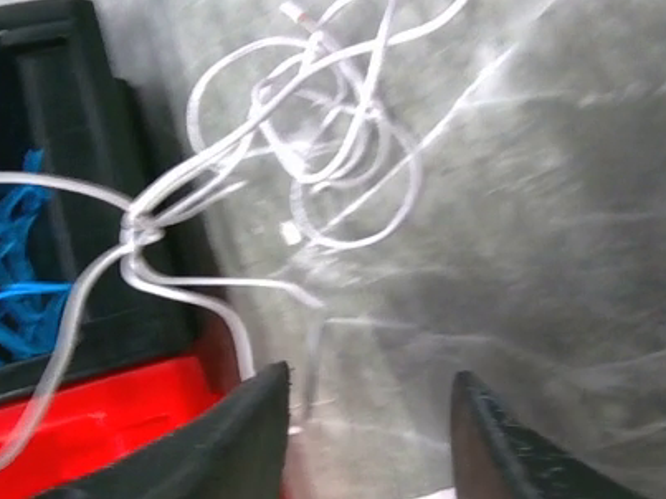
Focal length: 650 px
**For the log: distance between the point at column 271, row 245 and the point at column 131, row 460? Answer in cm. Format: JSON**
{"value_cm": 11.5}

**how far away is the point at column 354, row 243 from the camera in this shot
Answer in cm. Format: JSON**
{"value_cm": 17.9}

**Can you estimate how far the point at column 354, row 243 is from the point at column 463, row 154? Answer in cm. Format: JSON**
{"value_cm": 4.1}

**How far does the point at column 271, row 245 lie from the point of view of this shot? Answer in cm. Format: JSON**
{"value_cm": 20.4}

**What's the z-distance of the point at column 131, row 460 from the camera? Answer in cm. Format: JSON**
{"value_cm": 9.3}

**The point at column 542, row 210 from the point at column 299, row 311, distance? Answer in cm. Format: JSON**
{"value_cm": 8.3}

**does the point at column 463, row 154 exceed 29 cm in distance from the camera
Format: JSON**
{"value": false}

